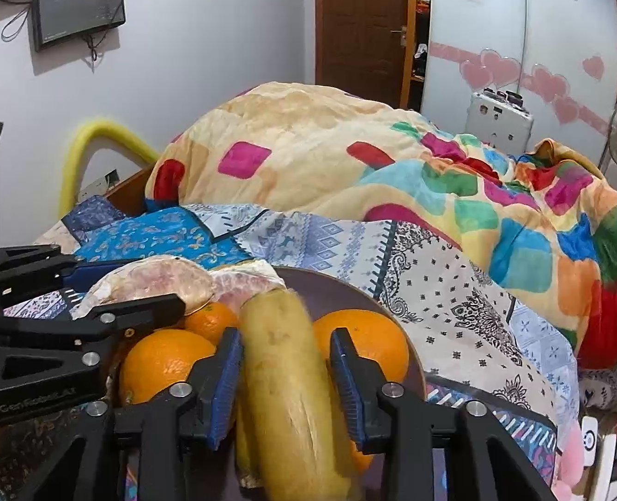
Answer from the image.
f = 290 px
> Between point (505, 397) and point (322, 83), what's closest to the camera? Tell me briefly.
Closer: point (505, 397)
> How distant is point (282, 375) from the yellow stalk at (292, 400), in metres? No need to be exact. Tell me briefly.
Roughly 0.01 m.
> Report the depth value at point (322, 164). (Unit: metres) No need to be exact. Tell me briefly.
Looks like 0.46 m.
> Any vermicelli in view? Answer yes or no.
no
